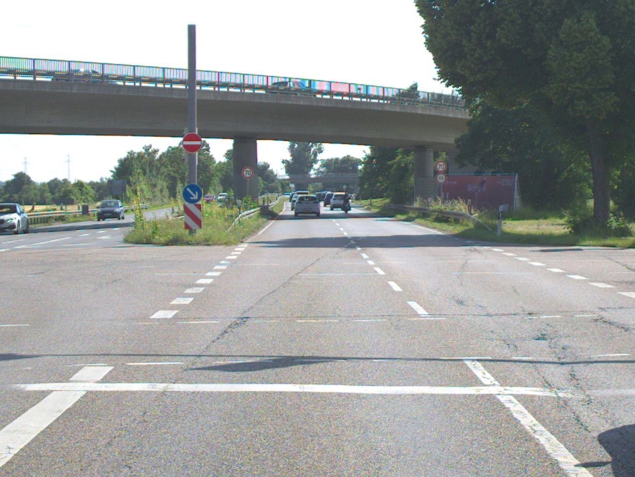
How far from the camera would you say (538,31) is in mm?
61013

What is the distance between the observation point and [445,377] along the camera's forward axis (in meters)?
14.7

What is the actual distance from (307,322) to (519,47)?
142 feet

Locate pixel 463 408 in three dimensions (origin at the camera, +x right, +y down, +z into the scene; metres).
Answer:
(1.03, 1.20, 12.56)

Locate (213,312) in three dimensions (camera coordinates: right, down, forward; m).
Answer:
(-1.31, 0.92, 22.22)

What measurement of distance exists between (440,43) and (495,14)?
4231 mm

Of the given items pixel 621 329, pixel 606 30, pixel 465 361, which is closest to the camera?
pixel 465 361

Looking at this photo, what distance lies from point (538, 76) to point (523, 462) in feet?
179

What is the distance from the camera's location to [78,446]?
34.4 feet

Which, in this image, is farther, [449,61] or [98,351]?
[449,61]

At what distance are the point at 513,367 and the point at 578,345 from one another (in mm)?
2487

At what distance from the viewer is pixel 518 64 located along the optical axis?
202ft

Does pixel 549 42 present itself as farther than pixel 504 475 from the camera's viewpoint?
Yes

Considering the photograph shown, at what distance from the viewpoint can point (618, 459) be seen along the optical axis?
10.2m

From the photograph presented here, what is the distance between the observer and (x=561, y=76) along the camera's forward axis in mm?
63191

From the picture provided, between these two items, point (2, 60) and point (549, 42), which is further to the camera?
point (2, 60)

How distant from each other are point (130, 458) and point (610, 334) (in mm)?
10034

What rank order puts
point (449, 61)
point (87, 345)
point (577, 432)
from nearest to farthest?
point (577, 432)
point (87, 345)
point (449, 61)

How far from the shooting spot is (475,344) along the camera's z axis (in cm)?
1785

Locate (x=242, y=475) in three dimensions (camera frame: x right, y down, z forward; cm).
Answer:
(-40, 125, 945)

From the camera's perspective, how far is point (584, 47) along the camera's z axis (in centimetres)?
5885

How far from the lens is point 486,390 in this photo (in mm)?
13698

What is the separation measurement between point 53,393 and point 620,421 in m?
4.21
